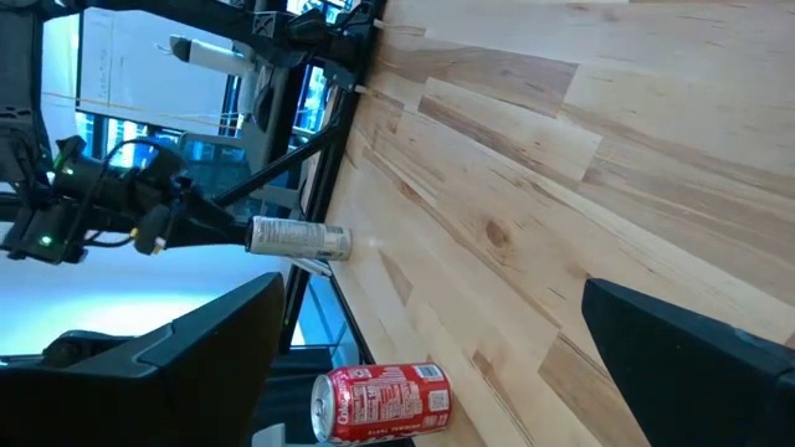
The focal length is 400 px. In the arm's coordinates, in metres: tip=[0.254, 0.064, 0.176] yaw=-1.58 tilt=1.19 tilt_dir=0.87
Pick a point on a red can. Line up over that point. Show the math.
Red can: pixel (379, 400)
Where the gripper would land: (770, 313)
Error right in the image ~ -0.251 m
Error up in the image ~ -0.063 m
Image right, in the arm's axes = (cos(yaw), sin(yaw)) = (cos(-1.58), sin(-1.58)) = (-0.009, -1.000)
Image up, in the arm's axes = (-sin(yaw), cos(yaw)) = (1.000, -0.009)
Move = error right * image right + error up * image up = -0.251 * (-0.009, -1.000) + (-0.063) * (1.000, -0.009) = (-0.061, 0.252) m
Target = tip + move = (0.254, 0.064) + (-0.061, 0.252) = (0.193, 0.316) m
Length of the move = sqrt((-0.061)**2 + 0.252**2) = 0.259 m
Already lined up (within 0.02 m)? 0.259 >= 0.02, so no
